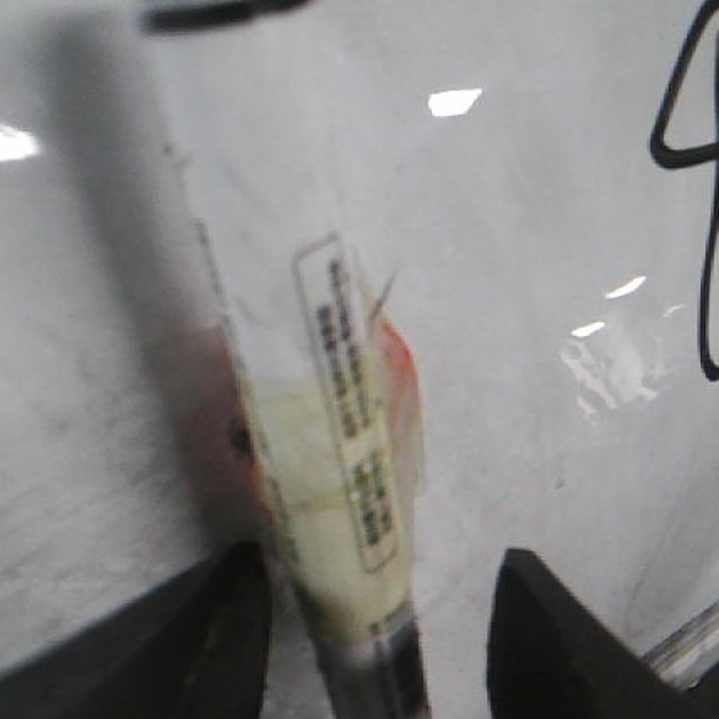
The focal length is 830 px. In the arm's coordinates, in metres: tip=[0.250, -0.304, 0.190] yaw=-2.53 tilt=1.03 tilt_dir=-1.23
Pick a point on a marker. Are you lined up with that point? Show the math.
Marker: at (346, 573)
Where the gripper would land if lowered straight down: (332, 635)
Gap right in the picture ≈ -0.016 m
Gap up in the picture ≈ -0.007 m (measured parallel to the ground, though from here the point appears above the landing spot)
Picture right, in the arm's axes = (cos(yaw), sin(yaw)) = (cos(-2.53), sin(-2.53)) = (-0.819, -0.574)
Picture up, in the arm's axes = (-sin(yaw), cos(yaw)) = (0.574, -0.819)
Move = gap right × picture right + gap up × picture up = -0.016 × (-0.819, -0.574) + (-0.007) × (0.574, -0.819) = (0.009, 0.015) m
New position = tip + move = (0.250, -0.304) + (0.009, 0.015) = (0.259, -0.289) m
Distance to move = √(0.009² + 0.015²) = 0.017 m
Lined up (within 0.02 m)? 0.017 < 0.02, so yes
